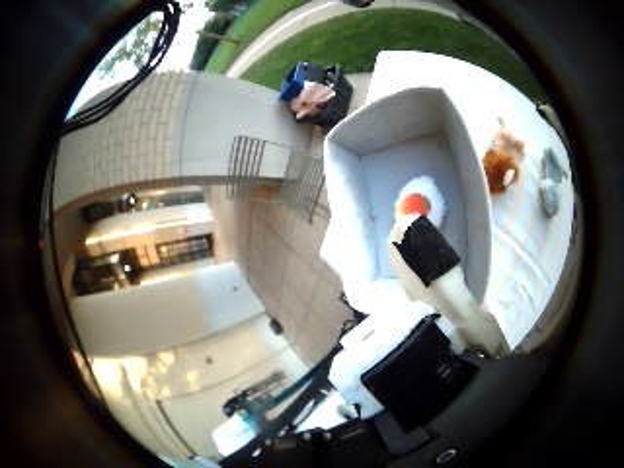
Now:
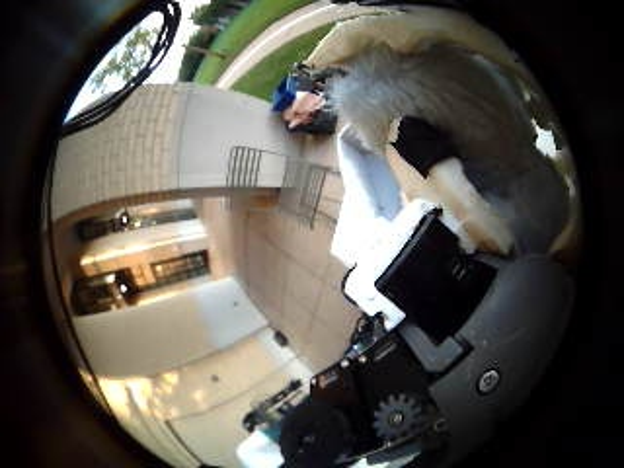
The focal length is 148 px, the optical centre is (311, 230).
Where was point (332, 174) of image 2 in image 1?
hidden
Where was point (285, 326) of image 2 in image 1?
[281, 315]
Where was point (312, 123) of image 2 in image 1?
[320, 115]
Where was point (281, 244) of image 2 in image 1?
[283, 235]
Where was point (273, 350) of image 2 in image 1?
[268, 337]
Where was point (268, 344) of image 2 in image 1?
[263, 330]
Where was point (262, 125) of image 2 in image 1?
[268, 115]
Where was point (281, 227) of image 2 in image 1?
[283, 217]
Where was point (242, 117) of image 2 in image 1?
[248, 106]
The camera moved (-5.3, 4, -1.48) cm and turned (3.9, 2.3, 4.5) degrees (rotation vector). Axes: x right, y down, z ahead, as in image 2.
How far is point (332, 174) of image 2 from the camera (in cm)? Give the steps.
Same point in image 1: hidden, so can't triangulate
Estimated depth ≈ 133.2 cm
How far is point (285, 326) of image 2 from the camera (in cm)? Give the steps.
Same point in image 1: (281, 315)
Lens distortion: too large to triangulate
Estimated depth ≈ 242.2 cm
